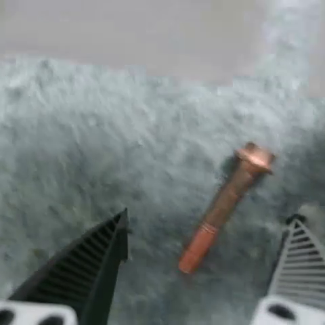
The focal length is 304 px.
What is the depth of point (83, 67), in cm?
16.2
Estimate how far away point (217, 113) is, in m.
0.15
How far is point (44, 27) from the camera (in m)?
0.17
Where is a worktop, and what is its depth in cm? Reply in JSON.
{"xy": [65, 149], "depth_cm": 16.8}
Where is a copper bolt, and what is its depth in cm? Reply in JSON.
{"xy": [225, 203], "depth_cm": 14.8}
